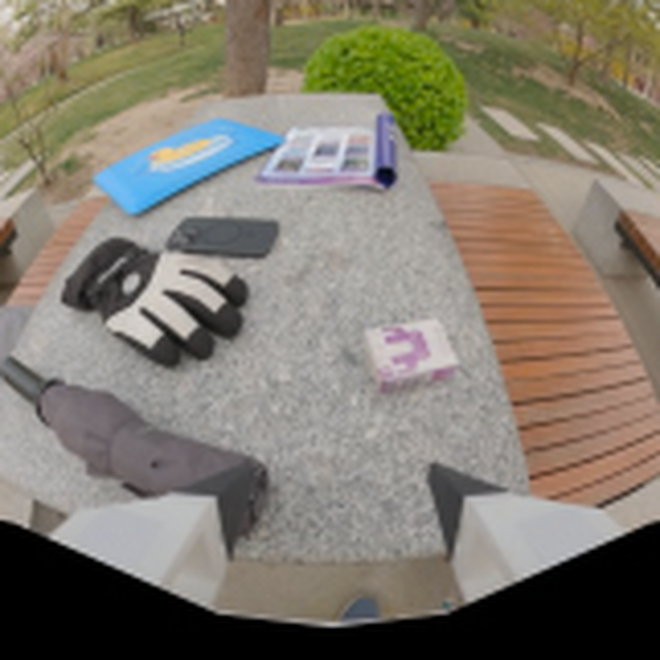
camera-to-round green bush located at (391, 75) distance (mm): 1482
camera range to the blue folder located at (186, 161) (mm): 572
camera range to the open magazine located at (334, 157) (mm): 597
sensor-to-spot at pixel (235, 342) distance (mm): 350
the spot at pixel (596, 170) rearward offset from the tissues located at (411, 350) (mm): 2001
